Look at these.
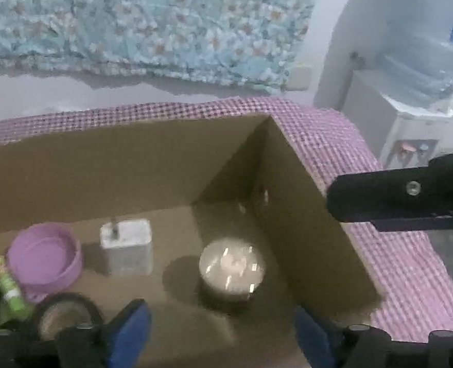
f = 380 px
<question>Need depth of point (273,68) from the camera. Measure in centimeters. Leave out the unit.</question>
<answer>103.0</answer>
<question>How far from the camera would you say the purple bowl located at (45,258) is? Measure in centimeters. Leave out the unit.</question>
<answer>32.2</answer>
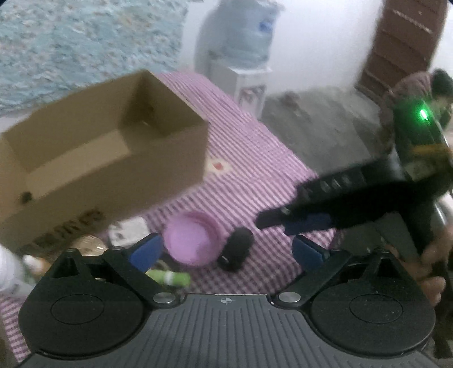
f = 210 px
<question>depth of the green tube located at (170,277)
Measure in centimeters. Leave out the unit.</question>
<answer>20.7</answer>
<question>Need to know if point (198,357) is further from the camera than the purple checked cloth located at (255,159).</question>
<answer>No.</answer>
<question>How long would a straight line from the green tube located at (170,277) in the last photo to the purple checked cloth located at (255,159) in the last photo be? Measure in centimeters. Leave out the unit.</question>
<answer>23.9</answer>
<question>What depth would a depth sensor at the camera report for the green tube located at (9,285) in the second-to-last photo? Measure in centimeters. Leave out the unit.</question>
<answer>29.3</answer>
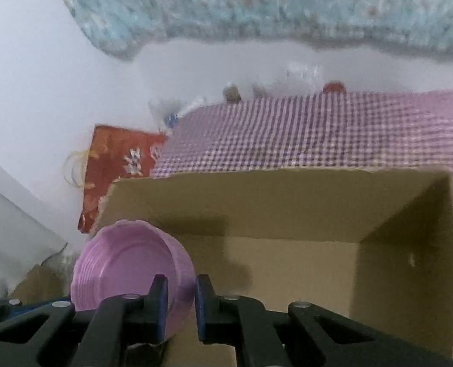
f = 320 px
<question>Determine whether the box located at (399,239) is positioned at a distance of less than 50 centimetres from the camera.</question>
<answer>Yes.</answer>
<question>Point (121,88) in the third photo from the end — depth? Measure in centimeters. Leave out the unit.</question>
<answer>98.3</answer>
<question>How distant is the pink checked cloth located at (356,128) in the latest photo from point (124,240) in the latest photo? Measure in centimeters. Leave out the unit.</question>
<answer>30.2</answer>
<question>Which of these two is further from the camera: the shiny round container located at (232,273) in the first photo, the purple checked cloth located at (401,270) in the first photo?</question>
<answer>purple checked cloth</answer>
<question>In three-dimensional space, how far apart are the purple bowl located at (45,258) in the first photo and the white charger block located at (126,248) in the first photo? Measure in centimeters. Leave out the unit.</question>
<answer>8.4</answer>
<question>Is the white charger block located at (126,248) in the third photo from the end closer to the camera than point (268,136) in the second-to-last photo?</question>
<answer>Yes.</answer>
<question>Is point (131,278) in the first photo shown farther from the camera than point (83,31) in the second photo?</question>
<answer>No.</answer>
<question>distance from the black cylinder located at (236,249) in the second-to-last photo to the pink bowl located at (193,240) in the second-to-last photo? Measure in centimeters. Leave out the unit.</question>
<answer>5.5</answer>
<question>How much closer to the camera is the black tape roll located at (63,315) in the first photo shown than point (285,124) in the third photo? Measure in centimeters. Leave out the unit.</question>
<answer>11.8</answer>
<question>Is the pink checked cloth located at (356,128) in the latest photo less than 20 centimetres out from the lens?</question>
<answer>No.</answer>
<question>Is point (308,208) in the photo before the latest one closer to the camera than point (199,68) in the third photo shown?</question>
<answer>Yes.</answer>
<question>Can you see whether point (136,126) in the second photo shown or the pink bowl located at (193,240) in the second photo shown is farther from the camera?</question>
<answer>point (136,126) in the second photo shown</answer>
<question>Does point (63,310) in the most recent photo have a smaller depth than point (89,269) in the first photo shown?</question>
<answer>Yes.</answer>
